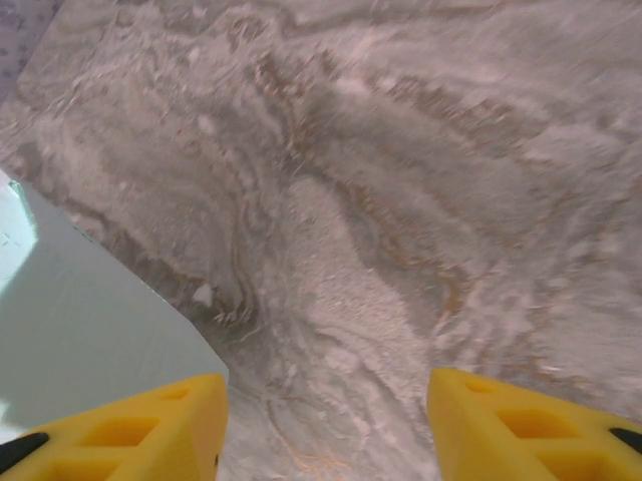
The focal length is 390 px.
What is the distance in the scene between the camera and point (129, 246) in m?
0.384

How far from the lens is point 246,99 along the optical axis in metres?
0.388

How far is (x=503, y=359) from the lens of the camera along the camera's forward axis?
228 millimetres

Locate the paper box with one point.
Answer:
(81, 332)

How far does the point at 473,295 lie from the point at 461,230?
44 mm

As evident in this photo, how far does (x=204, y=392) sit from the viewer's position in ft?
0.263

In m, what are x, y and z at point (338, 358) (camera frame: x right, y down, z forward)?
(0.011, 0.080, 0.267)

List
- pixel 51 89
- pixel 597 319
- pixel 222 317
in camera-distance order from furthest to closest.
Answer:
pixel 51 89, pixel 222 317, pixel 597 319

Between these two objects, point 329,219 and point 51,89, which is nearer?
point 329,219

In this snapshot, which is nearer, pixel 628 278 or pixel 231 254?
pixel 628 278

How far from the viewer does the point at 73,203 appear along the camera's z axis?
17.45 inches

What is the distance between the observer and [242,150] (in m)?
0.367

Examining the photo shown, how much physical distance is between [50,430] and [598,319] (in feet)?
0.823

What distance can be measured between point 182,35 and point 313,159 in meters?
0.280

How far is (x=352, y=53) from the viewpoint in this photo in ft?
1.160

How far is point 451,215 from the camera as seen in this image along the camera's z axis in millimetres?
269

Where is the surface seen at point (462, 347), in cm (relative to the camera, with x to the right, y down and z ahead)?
(8.6, 6.5, 23.9)
